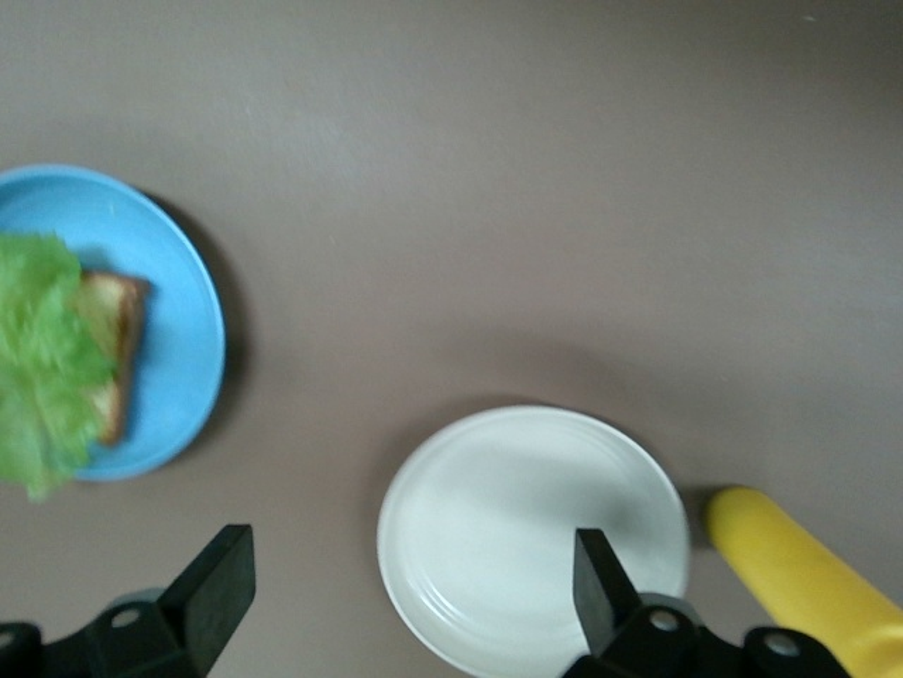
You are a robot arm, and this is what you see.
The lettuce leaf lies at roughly 32.7 cm from the camera.
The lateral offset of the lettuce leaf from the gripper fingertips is 22.7 cm to the left.
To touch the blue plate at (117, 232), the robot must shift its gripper 20.5 cm to the left, 10.8 cm up and 20.1 cm forward.
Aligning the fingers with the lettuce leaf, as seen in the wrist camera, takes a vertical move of 4.4 cm up.
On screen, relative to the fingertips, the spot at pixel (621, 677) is lower.
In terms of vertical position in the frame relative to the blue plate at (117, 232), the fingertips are further down.
